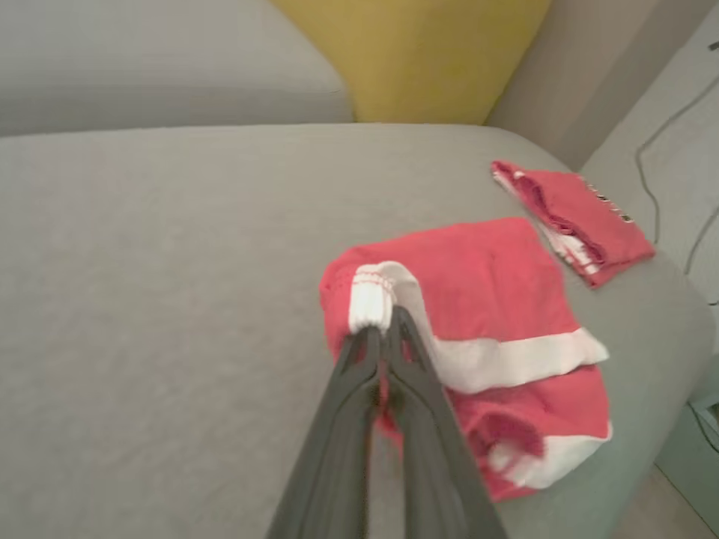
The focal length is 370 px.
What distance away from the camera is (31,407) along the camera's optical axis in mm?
176

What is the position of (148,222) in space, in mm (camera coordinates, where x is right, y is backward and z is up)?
(-147, -261, 33)

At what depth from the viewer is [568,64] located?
0.702 m

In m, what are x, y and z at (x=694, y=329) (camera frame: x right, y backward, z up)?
(0.405, -0.412, -0.073)

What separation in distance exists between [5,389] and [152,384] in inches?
2.53

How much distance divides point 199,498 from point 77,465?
5.6cm

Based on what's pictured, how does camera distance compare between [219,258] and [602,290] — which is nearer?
[219,258]

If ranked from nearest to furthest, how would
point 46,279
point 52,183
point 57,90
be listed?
point 46,279 < point 52,183 < point 57,90

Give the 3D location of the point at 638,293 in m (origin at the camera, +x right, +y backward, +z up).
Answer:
(0.324, -0.405, -0.028)

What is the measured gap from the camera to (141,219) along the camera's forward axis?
10.30 inches

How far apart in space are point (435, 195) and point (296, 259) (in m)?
0.183

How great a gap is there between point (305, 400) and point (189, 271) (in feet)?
0.372

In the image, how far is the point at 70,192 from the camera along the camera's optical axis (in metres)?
0.262

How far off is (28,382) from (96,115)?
1.276 ft

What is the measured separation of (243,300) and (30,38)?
1.556ft

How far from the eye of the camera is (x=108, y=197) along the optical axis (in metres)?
0.268

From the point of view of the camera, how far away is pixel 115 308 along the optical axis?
21.6 cm

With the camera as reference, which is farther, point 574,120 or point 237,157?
point 574,120

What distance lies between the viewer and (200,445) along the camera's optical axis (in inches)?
7.38

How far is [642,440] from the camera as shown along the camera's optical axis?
29.1 cm

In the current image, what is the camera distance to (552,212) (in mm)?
423

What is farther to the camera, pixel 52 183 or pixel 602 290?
pixel 602 290

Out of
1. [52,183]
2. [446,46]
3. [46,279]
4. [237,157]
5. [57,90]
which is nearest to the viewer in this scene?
[46,279]
